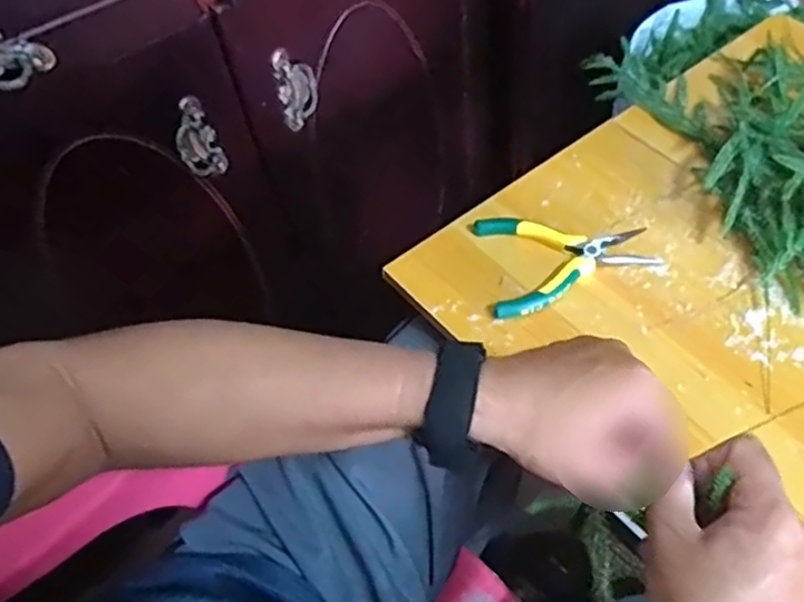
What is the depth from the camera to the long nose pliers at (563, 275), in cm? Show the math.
Opposite edges: (489, 307), (664, 264)
Actual span across the line of sight ≈ 15.6 cm
Span in pixels = √((664 - 489)² + (307 - 264)²) = 180 px
Focal length ≈ 690 px
Distance = focal length · actual span / span in pixels = 690 · 15.6 / 180 = 59.8 cm
